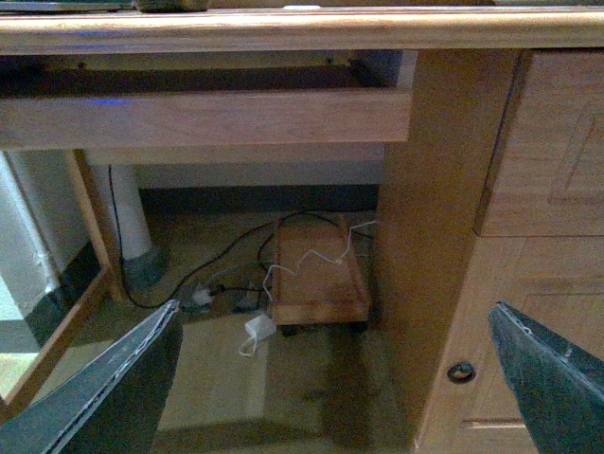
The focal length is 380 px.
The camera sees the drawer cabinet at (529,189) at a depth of 403 millimeters.
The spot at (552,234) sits 433 millimeters from the camera.
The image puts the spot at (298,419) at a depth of 787 millimeters.
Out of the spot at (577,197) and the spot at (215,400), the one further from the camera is the spot at (215,400).
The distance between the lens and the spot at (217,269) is 1183 millimeters.
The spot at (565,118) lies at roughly 362 millimeters from the camera.
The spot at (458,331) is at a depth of 515 millimeters.
